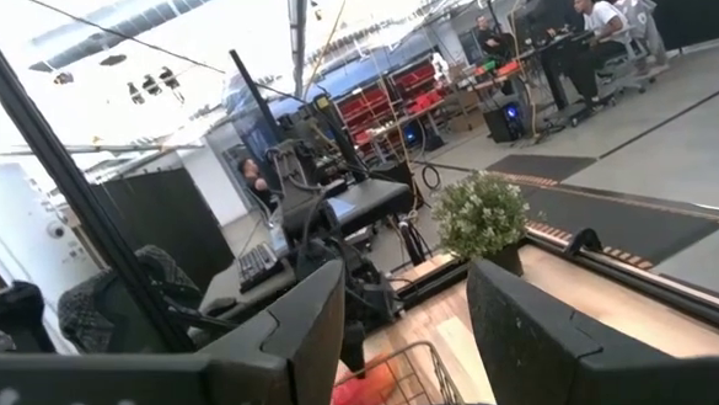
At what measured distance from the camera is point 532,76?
4.50 metres

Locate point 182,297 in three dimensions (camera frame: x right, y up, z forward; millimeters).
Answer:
(-833, -447, 1881)

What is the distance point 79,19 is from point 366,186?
3.39 metres

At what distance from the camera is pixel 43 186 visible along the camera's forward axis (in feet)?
13.64

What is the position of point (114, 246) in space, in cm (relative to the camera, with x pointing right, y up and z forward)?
(-45.0, -8.2, 73.8)

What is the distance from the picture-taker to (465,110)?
16.504ft

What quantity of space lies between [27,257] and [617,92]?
631.2cm

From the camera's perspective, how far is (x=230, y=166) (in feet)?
14.64

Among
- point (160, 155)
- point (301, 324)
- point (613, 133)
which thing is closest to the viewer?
point (301, 324)

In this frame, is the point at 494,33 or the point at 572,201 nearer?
the point at 572,201

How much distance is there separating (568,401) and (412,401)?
0.58 metres

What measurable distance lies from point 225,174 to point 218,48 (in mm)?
1303

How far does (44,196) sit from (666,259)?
527.4cm

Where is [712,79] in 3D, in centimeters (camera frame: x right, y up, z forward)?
(337.0, 117.5, 367.2)

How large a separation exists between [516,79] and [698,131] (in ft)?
6.77

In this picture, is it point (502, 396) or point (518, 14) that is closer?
point (502, 396)

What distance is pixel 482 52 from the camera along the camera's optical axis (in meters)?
4.72

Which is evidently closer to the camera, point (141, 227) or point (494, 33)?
point (141, 227)

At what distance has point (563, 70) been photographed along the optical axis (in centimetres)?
436.9

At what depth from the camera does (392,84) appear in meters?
4.76

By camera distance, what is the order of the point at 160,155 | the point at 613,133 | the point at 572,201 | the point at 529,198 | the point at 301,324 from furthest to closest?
the point at 160,155, the point at 613,133, the point at 529,198, the point at 572,201, the point at 301,324

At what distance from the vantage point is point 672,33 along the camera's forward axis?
4215mm

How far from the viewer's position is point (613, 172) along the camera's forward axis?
2.89 meters
